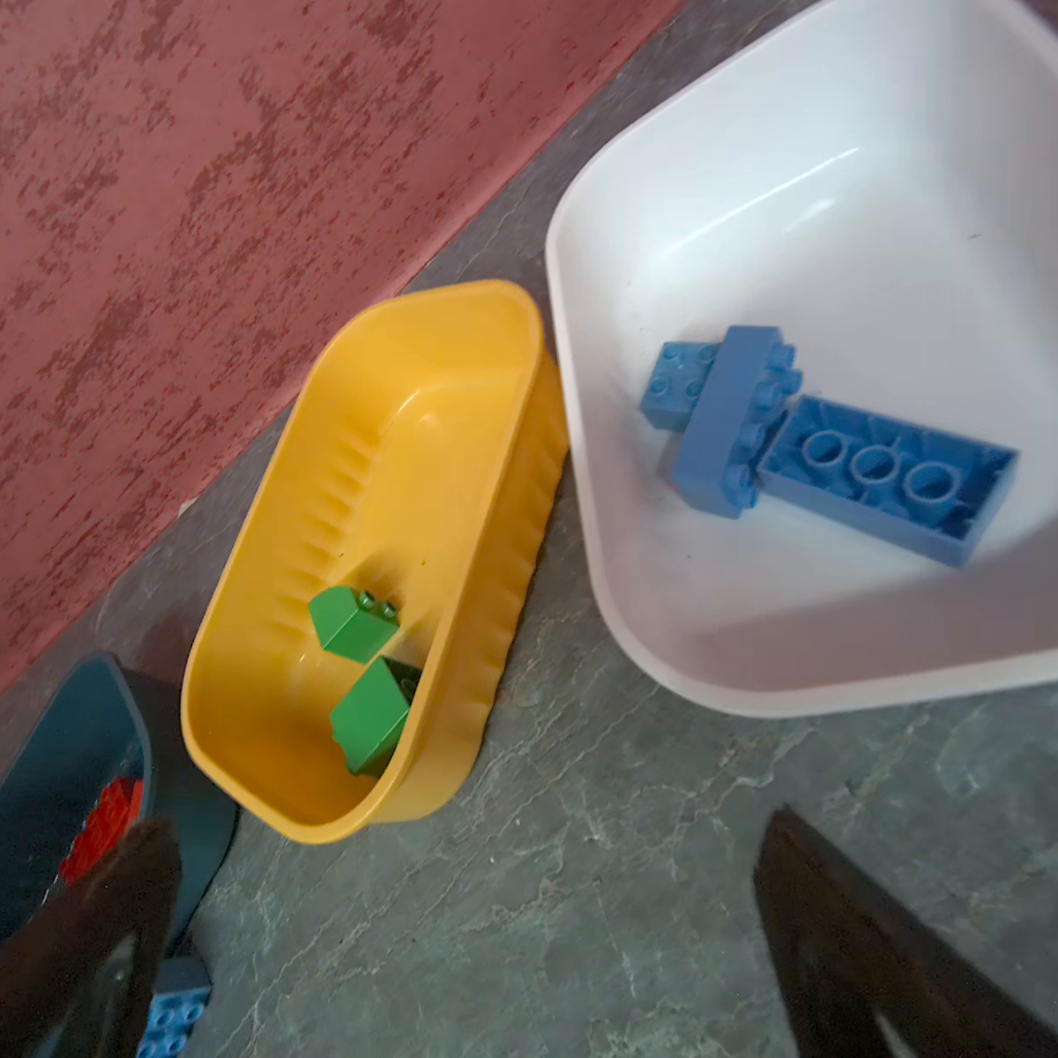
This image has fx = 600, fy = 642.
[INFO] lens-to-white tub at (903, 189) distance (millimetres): 248
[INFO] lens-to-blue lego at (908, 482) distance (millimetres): 185
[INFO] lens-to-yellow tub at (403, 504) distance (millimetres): 356
